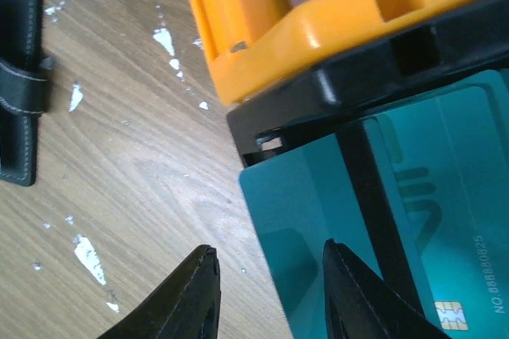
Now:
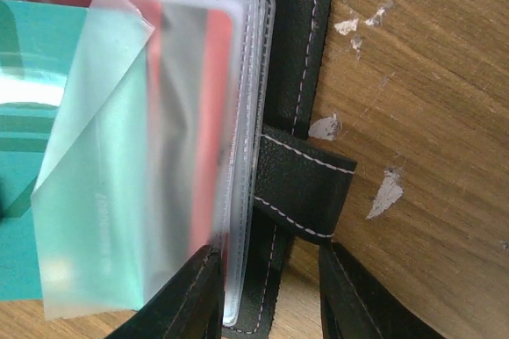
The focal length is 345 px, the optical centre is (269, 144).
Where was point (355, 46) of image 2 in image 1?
[54, 20]
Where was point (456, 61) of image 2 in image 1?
[94, 26]
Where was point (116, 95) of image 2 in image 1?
out of view
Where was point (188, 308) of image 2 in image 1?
on the gripper
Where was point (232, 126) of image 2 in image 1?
out of view
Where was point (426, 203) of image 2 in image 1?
[92, 101]
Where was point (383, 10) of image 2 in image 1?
[63, 2]
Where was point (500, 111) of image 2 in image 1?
[115, 51]
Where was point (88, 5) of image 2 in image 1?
out of view
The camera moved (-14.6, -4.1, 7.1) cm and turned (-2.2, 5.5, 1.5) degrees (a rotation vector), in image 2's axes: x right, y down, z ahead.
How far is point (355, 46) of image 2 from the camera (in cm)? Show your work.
Match in image 1: (54, 20)
Lens distortion: small
Corrected for the turn = (54, 20) rotated by (2.2, -5.5, -1.5) degrees = (-3, 2)
Shift in x = -3 - 355 = -358 px
Pixels from centre = -3 - 269 = -272 px
Depth = (focal length * move right - pixels from centre * move ahead) / shift = (345 * (-14.6) - (-272) * 7.1) / (-358) = (-5037 - (-1931.2)) / (-358) = -3105.8 / (-358) = 8.7 cm
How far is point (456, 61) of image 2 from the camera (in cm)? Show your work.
Match in image 1: (94, 26)
Lens distortion: small
Corrected for the turn = (94, 26) rotated by (2.2, -5.5, -1.5) degrees = (44, 9)
Shift in x = 44 - 456 = -412 px
Pixels from centre = 44 - 269 = -225 px
Depth = (focal length * move right - pixels from centre * move ahead) / shift = (345 * (-14.6) - (-225) * 7.1) / (-412) = (-5037 - (-1597.5)) / (-412) = -3439.5 / (-412) = 8.3 cm
